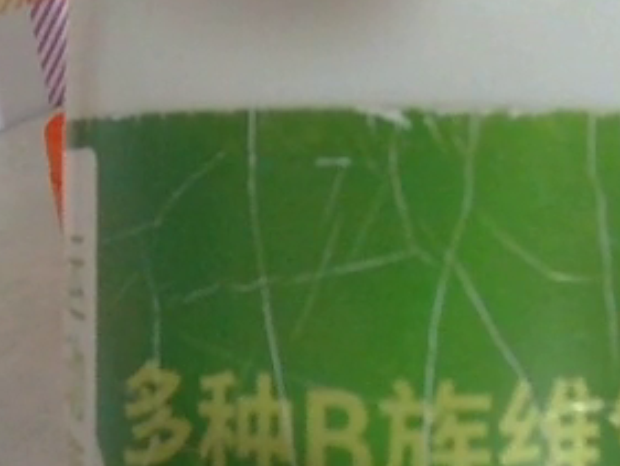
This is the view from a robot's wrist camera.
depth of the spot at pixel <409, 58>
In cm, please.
5.1 cm
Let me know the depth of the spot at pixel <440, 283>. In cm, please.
5.1 cm
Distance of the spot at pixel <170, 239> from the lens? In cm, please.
5.7 cm
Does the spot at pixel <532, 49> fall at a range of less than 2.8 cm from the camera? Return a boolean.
False
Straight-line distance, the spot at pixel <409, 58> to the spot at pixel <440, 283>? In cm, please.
1.4 cm
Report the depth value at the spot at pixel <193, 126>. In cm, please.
5.5 cm
